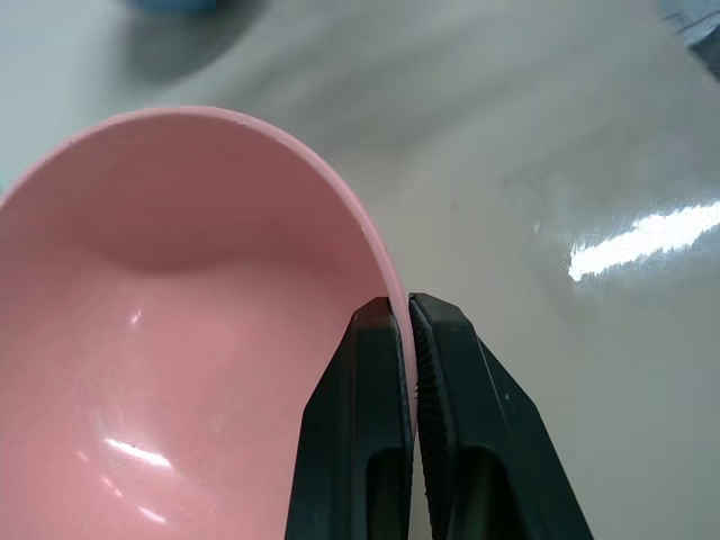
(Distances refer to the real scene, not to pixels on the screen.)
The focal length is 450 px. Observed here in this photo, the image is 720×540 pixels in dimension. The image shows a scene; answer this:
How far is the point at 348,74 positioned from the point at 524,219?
4.32 inches

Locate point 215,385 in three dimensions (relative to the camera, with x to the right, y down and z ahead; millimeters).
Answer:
(-45, 35, 137)

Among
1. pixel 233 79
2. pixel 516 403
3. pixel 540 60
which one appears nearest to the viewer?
pixel 516 403

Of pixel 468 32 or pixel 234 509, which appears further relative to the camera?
pixel 468 32

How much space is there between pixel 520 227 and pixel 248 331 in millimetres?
98

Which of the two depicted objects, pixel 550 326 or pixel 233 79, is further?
pixel 233 79

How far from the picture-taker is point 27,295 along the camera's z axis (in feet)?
0.429

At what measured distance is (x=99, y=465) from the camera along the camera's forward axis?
13.8cm

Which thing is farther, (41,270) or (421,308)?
(41,270)

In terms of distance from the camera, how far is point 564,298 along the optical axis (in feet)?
0.470

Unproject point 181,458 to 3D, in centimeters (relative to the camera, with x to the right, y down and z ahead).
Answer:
(-5.5, 5.8, 13.7)

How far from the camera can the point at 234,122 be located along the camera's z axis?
3.62 inches

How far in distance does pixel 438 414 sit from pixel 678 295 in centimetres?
10.8

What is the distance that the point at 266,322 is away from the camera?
5.27 inches

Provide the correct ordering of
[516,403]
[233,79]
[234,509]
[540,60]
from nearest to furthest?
[516,403]
[234,509]
[540,60]
[233,79]

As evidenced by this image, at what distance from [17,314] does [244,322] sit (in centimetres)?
6.7

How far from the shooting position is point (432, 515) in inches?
2.77

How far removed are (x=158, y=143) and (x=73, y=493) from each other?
10.9cm

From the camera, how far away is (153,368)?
143mm

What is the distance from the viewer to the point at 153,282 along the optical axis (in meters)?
0.143

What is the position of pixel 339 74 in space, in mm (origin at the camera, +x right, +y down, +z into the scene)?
(-10, -93, 208)

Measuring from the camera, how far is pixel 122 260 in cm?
13.8

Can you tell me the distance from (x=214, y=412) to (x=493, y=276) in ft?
0.333
